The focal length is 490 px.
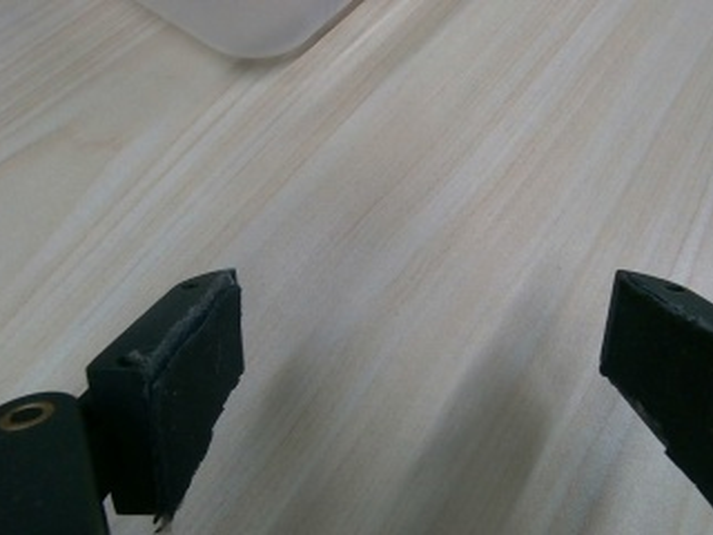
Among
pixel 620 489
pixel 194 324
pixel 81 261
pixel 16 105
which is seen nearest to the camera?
pixel 194 324

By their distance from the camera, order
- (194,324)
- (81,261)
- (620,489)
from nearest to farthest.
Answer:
1. (194,324)
2. (620,489)
3. (81,261)

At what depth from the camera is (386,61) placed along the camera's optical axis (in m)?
0.163

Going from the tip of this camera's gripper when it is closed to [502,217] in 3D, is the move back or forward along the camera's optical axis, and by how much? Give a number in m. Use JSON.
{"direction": "forward", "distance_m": 0.026}

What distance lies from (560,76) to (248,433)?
0.147 meters

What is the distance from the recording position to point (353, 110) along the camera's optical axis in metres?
0.155

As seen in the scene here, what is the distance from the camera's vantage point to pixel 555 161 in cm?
14.6

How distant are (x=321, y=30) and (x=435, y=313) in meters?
0.108

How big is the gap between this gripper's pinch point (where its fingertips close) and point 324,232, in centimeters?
3.9

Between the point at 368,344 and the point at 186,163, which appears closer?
the point at 368,344

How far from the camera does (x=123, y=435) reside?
6.7 cm

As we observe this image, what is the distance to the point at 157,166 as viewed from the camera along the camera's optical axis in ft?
0.484

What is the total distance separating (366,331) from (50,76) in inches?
5.26

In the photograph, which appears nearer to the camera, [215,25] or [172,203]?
[172,203]

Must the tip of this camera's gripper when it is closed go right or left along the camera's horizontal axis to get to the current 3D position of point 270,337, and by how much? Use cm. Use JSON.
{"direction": "left", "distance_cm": 3.7}

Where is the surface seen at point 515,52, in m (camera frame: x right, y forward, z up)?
(0.055, 0.164, 0.074)

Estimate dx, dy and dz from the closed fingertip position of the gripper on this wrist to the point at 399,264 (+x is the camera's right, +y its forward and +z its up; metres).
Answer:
(-0.003, 0.021, 0.008)

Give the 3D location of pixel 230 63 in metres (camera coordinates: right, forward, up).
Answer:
(-0.042, 0.163, 0.068)

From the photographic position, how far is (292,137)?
0.496 ft

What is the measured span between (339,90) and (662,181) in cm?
10.5

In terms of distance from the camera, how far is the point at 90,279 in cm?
13.4

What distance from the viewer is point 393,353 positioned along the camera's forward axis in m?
0.124

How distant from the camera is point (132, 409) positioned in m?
0.065

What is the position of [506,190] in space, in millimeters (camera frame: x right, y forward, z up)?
(45, 142, 23)

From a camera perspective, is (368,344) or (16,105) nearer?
(368,344)

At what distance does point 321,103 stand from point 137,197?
6.3cm

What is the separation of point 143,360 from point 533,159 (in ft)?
0.408
